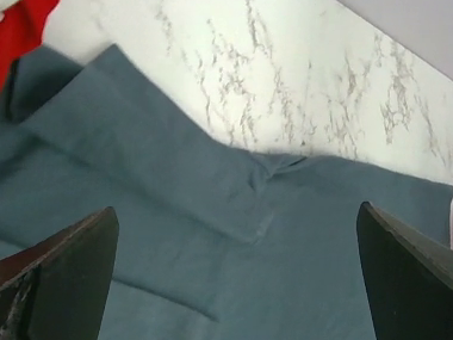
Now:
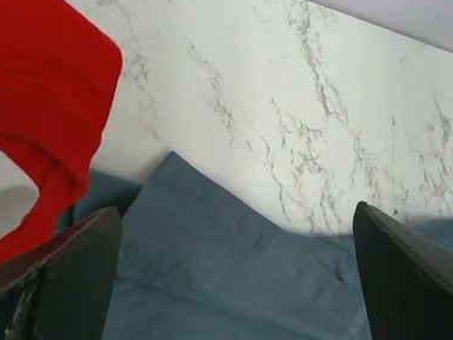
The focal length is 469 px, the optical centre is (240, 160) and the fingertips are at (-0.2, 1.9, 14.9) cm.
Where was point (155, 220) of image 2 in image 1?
[96, 96]
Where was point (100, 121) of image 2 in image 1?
out of view
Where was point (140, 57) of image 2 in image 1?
out of view
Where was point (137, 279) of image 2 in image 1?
[71, 152]
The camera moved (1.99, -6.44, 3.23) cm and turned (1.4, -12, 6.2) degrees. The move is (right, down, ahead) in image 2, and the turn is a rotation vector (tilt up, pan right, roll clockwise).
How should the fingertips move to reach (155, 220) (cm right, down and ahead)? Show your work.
Match in image 1: (96, 96)
Lens distortion: small
With the camera's turn undone = (96, 96) rotated by (-1.4, 12, -6.2) degrees = (193, 120)
Parallax in y = 120 - 220 = -100 px
Pixels from centre = 120 - 160 = -40 px
Depth = (focal length * move down - pixels from centre * move ahead) / parallax = (469 * (-6.44) - (-40) * 3.23) / (-100) = (-3020.36 - (-129.2)) / (-100) = -2891.16 / (-100) = 28.9 cm
Right of the camera = (x - centre x) * depth / focal length = (155 - 240) * 28.9 / 469 = -5.2 cm
Down from the camera = (y - centre y) * depth / focal length = (220 - 160) * 28.9 / 469 = 3.7 cm
From the fingertips = (right, down, depth) - fingertips = (-5.2, 3.7, 28.9) - (-0.2, 1.9, 14.9) = (-5.0, 1.8, 14.0) cm
Between the fingers? no
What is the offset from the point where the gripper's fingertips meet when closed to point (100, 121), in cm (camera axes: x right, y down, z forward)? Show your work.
Match in image 1: out of view, so can't triangulate
Depth by eye ~ 23.8 cm
Right of the camera = (x - centre x) * depth / focal length = (100 - 240) * 23.8 / 469 = -7.1 cm
Down from the camera = (y - centre y) * depth / focal length = (121 - 160) * 23.8 / 469 = -2.0 cm
From the fingertips = (right, down, depth) - fingertips = (-7.1, -2.0, 23.8) - (-0.2, 1.9, 14.9) = (-6.9, -3.9, 8.9) cm
Between the fingers? no
